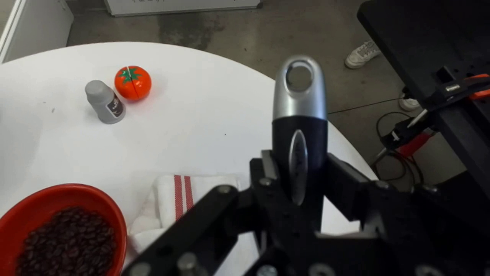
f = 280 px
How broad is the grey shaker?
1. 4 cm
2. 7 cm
1.
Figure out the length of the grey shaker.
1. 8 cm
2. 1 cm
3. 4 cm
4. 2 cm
1.
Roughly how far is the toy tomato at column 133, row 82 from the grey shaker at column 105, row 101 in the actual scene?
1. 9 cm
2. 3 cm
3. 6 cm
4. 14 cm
3.
